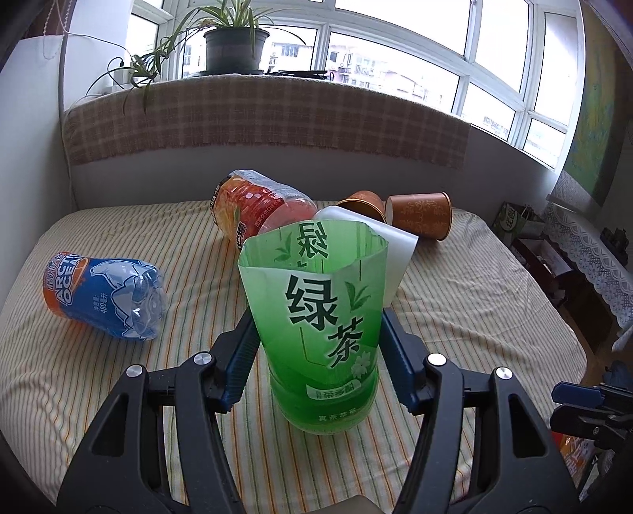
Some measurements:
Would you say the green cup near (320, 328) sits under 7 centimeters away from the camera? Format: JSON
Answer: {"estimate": false}
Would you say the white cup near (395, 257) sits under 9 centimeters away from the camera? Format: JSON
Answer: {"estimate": false}
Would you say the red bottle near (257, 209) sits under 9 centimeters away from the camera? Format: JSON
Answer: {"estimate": false}
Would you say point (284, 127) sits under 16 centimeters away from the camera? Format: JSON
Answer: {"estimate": false}
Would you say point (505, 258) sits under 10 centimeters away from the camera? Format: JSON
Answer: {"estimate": false}
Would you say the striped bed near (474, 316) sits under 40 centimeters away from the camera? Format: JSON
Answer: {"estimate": true}
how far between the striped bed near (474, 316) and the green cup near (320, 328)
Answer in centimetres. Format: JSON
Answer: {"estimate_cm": 23.3}
